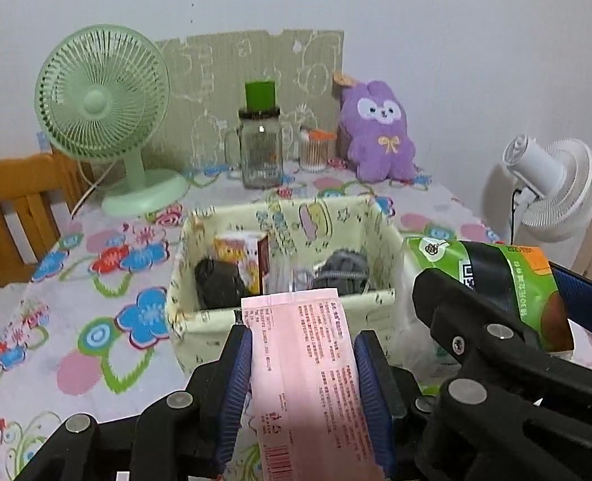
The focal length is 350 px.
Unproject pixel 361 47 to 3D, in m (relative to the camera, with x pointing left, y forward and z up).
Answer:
(-0.135, 0.633, 0.403)

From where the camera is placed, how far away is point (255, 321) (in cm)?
12.5

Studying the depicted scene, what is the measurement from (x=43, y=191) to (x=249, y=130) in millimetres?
519

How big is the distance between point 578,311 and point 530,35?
0.933 metres

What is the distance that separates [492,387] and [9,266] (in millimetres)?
1045

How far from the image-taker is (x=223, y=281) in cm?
28.7

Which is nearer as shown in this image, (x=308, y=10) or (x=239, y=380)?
(x=239, y=380)

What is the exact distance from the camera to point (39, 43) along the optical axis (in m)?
0.481

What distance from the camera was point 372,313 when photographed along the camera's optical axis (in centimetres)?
23.7

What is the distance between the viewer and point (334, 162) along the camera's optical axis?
2.368ft

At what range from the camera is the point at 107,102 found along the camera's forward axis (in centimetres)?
40.3

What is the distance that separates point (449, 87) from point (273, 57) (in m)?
0.416

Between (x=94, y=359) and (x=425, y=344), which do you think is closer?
(x=425, y=344)

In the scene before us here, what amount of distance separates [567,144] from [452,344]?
3.008 feet

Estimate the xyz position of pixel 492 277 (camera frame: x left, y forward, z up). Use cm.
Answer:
(-7.5, 11.7, -1.4)

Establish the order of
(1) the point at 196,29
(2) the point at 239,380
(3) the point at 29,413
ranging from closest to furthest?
(2) the point at 239,380
(3) the point at 29,413
(1) the point at 196,29

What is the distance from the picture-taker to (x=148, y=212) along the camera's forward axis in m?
0.553

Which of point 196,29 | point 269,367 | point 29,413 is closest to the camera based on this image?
point 269,367

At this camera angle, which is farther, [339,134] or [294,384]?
[339,134]

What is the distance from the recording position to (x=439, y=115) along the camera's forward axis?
738 millimetres

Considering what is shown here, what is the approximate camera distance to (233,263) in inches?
12.94

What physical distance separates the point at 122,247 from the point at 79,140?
0.580 feet

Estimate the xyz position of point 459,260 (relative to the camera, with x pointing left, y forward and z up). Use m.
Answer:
(-0.062, 0.121, -0.007)
